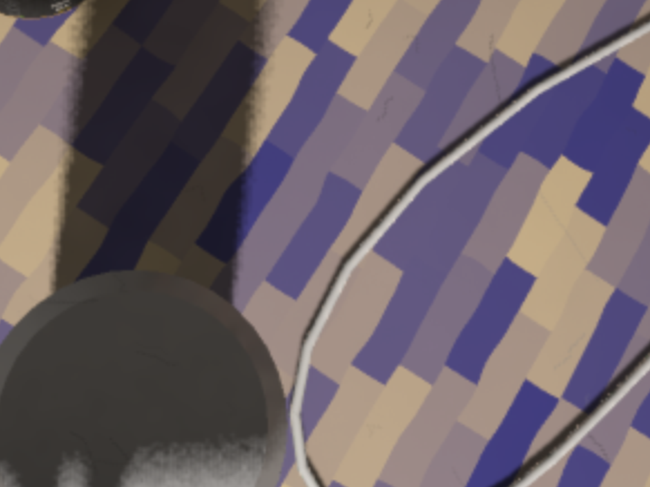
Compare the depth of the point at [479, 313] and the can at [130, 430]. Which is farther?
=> point at [479, 313]
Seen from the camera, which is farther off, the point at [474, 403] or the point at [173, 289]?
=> point at [474, 403]
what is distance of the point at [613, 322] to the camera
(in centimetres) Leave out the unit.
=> 33.0
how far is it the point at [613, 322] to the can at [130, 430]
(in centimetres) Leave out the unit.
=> 20.6
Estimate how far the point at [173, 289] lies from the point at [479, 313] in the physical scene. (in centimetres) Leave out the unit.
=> 16.8
